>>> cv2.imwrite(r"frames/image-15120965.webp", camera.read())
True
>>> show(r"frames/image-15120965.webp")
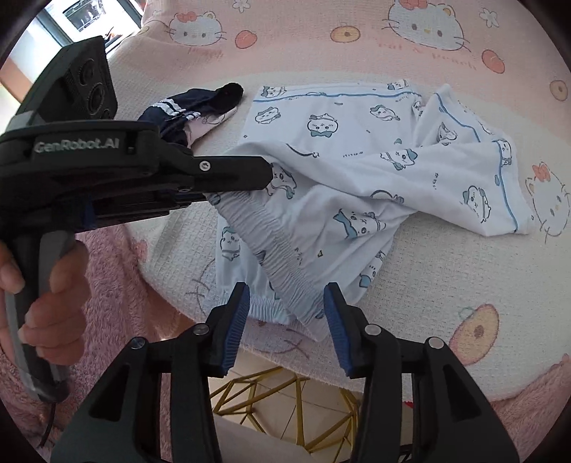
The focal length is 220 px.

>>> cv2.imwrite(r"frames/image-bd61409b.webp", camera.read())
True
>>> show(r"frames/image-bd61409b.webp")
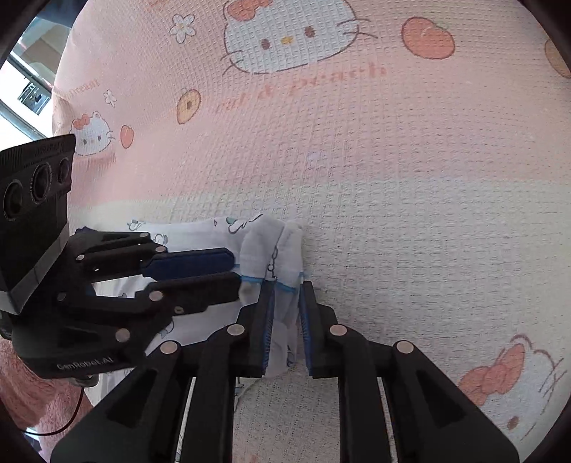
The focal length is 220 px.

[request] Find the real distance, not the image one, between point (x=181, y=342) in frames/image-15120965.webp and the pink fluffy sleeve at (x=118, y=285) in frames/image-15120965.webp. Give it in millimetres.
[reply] Somewhere around 232 millimetres.
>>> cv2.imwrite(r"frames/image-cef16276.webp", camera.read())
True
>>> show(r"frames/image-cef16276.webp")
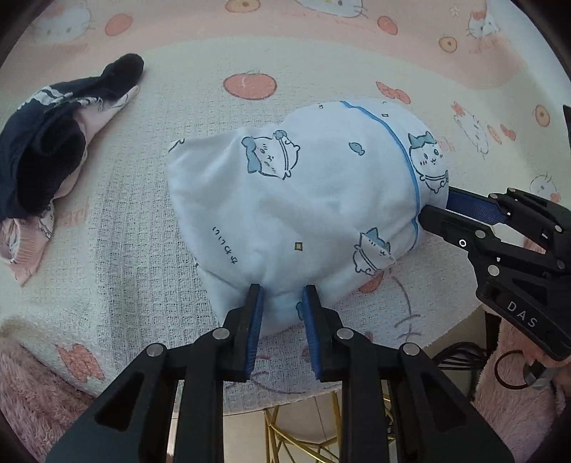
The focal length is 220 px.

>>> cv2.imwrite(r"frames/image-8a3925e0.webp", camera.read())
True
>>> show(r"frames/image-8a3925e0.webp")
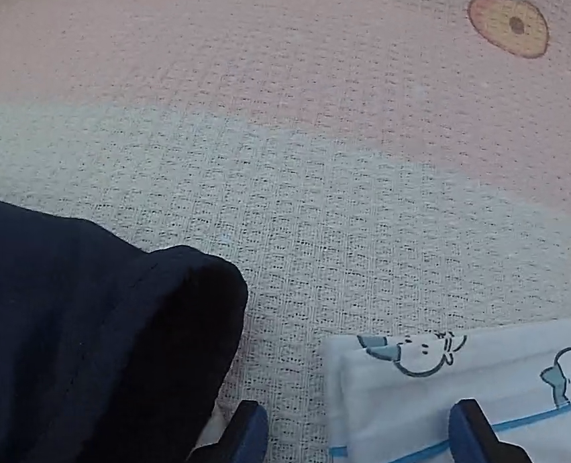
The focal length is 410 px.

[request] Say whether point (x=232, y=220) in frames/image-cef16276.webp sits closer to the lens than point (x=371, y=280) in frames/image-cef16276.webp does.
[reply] Yes.
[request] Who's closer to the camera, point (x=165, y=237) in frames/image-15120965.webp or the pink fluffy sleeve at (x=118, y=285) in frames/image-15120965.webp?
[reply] That would be the pink fluffy sleeve at (x=118, y=285) in frames/image-15120965.webp.
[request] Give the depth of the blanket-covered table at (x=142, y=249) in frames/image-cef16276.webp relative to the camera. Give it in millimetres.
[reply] Approximately 126 millimetres.
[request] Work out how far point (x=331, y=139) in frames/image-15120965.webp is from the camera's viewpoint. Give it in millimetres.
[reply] 251 millimetres from the camera.
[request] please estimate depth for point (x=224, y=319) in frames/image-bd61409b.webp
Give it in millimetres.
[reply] Point (x=224, y=319) in frames/image-bd61409b.webp sits about 131 millimetres away.
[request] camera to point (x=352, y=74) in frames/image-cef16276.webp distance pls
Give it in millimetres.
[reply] Point (x=352, y=74) in frames/image-cef16276.webp sits about 220 millimetres away.
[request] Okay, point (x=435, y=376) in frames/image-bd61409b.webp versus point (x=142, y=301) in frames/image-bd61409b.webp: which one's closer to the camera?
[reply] Point (x=435, y=376) in frames/image-bd61409b.webp.
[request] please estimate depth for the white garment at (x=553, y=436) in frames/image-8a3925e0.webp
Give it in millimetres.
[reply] 106 millimetres, roughly.
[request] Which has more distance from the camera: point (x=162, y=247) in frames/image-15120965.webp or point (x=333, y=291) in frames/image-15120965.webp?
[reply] Farther: point (x=162, y=247) in frames/image-15120965.webp
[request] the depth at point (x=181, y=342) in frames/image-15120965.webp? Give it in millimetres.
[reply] Around 69 millimetres.
